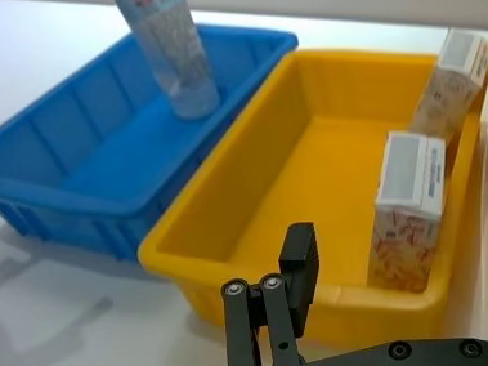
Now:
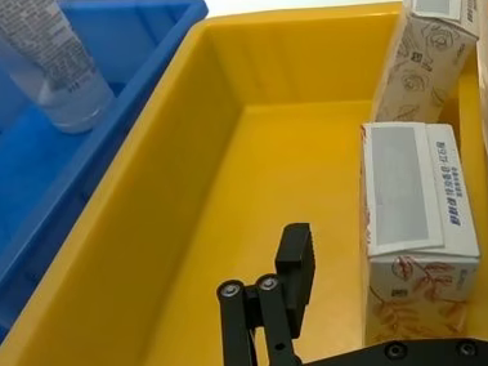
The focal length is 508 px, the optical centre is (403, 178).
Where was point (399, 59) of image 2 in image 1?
[426, 96]
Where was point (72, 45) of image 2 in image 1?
[200, 58]
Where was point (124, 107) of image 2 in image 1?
[231, 106]
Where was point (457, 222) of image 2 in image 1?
[432, 195]
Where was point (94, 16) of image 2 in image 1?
[216, 38]
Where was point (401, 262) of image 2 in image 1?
[393, 212]
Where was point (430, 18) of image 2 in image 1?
[449, 71]
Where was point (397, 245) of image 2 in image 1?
[392, 200]
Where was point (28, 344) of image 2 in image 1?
[162, 238]
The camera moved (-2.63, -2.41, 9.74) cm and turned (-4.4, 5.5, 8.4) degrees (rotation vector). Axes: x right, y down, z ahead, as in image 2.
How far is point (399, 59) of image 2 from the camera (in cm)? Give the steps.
Match in image 1: (426, 96)
Lens distortion: small
Without the rotation = (426, 96) rotated by (4.4, -5.5, -8.4) degrees = (362, 56)
Shift in x = 362 - 399 = -37 px
Pixels from centre = 362 - 403 = -41 px
Depth = (focal length * move right - pixels from centre * move ahead) / shift = (508 * (-2.63) - (-41) * 9.74) / (-37) = (-1336.04 - (-399.34)) / (-37) = -936.7 / (-37) = 25.3 cm
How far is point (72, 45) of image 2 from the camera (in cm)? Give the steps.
Match in image 1: (200, 58)
Lens distortion: small
Without the rotation = (200, 58) rotated by (4.4, -5.5, -8.4) degrees = (117, 46)
Shift in x = 117 - 72 = 45 px
Pixels from centre = 117 - 403 = -286 px
Depth = (focal length * move right - pixels from centre * move ahead) / shift = (508 * (-2.63) - (-286) * 9.74) / 45 = (-1336.04 - (-2785.64)) / 45 = 1449.6 / 45 = 32.2 cm
